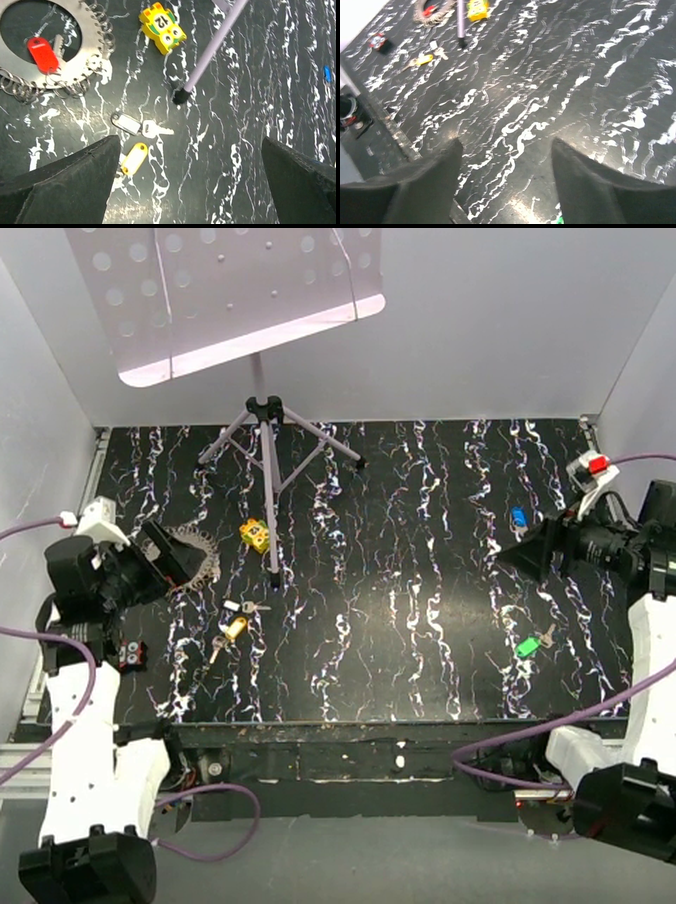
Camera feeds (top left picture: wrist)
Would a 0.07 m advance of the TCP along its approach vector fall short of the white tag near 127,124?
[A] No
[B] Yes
B
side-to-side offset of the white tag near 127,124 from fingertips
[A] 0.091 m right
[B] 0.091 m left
B
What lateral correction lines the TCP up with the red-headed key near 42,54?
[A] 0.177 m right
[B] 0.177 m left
B
